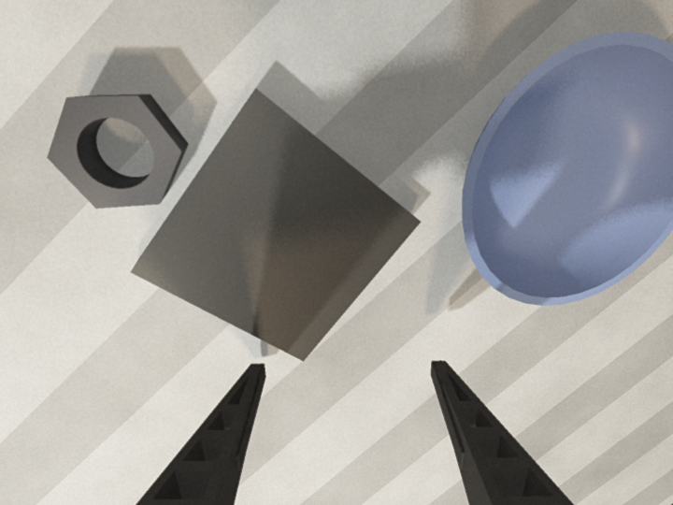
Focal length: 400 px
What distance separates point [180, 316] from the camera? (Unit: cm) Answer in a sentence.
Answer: In this image, the depth of point [180, 316] is roughly 12.9 cm.
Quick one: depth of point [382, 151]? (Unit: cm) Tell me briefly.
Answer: Point [382, 151] has a depth from the camera of 12.1 cm.
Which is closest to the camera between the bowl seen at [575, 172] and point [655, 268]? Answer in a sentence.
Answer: Of the bowl seen at [575, 172] and point [655, 268], the one in front from the camera's view is the bowl seen at [575, 172].
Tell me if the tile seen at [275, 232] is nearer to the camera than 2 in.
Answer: no
